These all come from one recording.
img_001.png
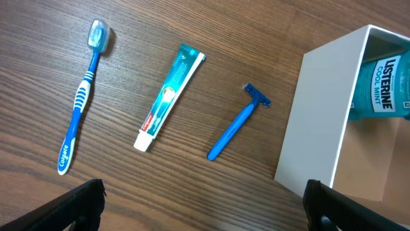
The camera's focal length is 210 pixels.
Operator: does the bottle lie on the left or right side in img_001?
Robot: right
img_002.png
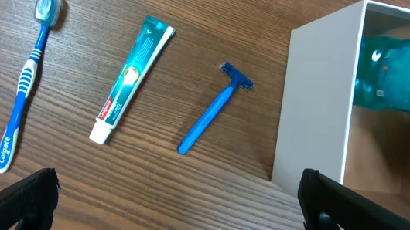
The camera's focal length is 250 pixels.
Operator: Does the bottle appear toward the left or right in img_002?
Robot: right
